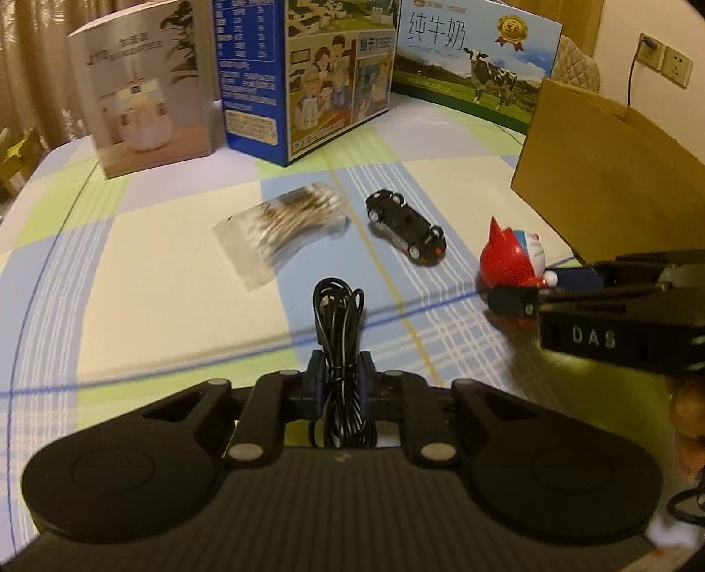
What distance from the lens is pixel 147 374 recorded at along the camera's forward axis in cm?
16.2

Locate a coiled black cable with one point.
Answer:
(338, 308)

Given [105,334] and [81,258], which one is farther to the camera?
[81,258]

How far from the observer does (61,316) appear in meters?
0.178

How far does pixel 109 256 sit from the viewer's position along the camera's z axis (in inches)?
8.61

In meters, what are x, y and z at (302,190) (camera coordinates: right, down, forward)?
(-0.030, -0.065, 0.236)

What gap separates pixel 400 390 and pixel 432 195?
0.235 meters

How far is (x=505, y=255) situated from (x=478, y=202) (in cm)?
12.7

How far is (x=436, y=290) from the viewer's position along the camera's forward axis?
21.6 centimetres

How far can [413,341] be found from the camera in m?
0.189

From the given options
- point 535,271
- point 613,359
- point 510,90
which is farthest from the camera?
point 510,90

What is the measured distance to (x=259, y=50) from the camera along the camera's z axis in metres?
0.228

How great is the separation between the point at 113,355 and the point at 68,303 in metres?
0.075

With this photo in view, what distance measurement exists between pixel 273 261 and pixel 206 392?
14.6 centimetres

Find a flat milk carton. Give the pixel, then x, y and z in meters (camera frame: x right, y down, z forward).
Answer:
(471,66), at (0.198, -0.327, 0.402)

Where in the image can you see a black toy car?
[407, 232]

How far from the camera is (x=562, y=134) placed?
0.732 feet

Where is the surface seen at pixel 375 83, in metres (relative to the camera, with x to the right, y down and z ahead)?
(0.041, -0.247, 0.363)

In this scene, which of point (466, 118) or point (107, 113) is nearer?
point (107, 113)

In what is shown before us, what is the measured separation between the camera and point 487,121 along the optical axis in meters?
0.450

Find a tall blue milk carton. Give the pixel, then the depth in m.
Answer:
(317, 74), 0.270 m

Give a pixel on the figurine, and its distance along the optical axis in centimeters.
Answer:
[510,260], 17.8 centimeters

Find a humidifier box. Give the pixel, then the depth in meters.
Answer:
(145,87), 0.240 meters
